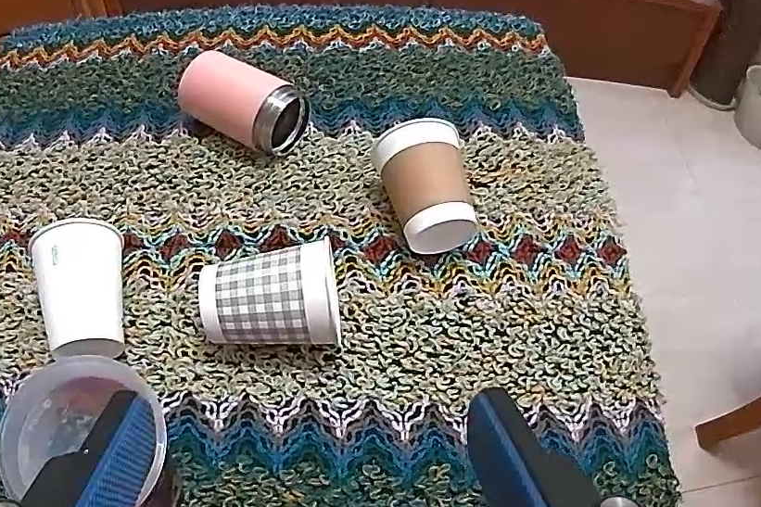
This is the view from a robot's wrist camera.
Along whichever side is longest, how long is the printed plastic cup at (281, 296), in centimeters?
8.6 cm end to end.
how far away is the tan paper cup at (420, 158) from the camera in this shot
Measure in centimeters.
Depth: 40.4 cm.
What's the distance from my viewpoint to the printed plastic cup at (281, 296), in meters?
Depth: 0.346 m.
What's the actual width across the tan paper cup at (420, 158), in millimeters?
Somewhere near 57 mm.
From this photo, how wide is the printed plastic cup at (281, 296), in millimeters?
Something like 57 mm.
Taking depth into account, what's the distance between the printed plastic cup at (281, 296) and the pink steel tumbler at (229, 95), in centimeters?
Approximately 19.9 cm.
